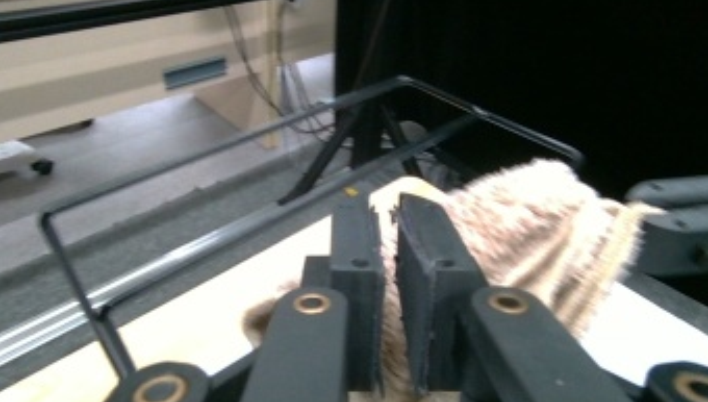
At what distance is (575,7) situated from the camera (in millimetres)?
1125

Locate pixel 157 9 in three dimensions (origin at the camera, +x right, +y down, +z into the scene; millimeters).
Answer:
(-389, -378, 879)

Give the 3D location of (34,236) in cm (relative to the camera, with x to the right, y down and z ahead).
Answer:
(-94.7, 10.5, 129.4)

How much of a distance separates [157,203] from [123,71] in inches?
16.91

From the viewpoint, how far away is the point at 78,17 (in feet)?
2.58

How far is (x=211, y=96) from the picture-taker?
6.282 ft

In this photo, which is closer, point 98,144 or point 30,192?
point 30,192

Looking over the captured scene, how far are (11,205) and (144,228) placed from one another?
0.44 meters

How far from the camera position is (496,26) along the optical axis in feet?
4.25

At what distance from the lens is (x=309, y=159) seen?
1.73 meters

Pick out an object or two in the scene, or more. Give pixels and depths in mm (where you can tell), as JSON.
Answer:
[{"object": "thin black rail", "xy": [240, 180], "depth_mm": 1591}, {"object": "cloth", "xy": [509, 228]}]

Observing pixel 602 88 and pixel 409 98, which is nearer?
pixel 602 88

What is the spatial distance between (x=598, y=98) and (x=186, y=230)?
1210 mm

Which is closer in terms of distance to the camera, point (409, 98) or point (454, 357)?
point (454, 357)

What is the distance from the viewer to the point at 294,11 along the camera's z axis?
1.50 m

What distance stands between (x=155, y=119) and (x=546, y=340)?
2.02m

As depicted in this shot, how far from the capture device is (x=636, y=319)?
0.48 meters

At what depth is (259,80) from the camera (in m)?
1.56
